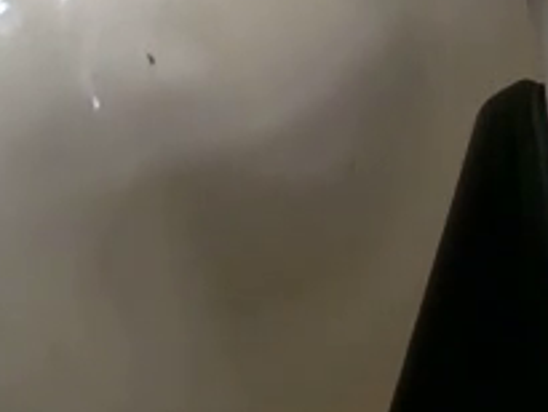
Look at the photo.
What's the camera depth reading for pixel (354, 44)? (Unit: inches)
Its depth is about 7.2 inches.
How far is pixel (239, 97) from me, looking through this camera? (Unit: inches)
Looks like 7.8 inches.
How far off is pixel (41, 30) from whoever took this picture? (Unit: inches)
Estimated at 8.0 inches.
Tell me the distance from the viewpoint to pixel (54, 207). (Unit: inches)
It's about 8.2 inches away.
the depth at pixel (284, 204)? (Unit: inches)
Around 7.8 inches.
What's the range from the camera to pixel (38, 54)? (Unit: inches)
Estimated at 8.1 inches.
